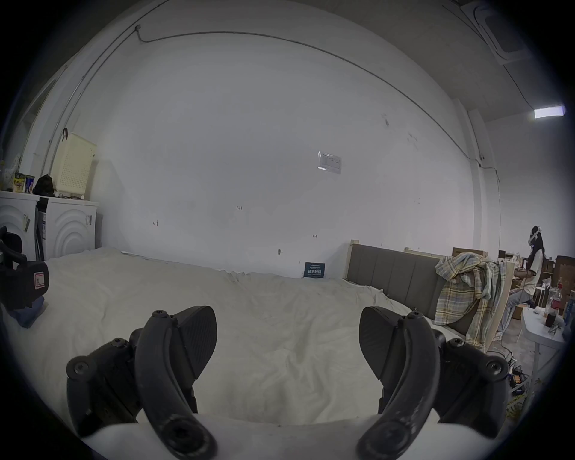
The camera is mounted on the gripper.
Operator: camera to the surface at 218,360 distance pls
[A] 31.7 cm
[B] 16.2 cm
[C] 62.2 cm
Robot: [A]
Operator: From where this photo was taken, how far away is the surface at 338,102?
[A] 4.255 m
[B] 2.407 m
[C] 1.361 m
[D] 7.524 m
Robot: [C]
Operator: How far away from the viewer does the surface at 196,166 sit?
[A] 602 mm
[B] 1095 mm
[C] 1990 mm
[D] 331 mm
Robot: [B]
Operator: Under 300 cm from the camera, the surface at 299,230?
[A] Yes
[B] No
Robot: [A]
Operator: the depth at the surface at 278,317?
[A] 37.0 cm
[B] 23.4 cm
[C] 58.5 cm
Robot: [C]
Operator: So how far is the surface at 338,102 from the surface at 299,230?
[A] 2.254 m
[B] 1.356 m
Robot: [B]
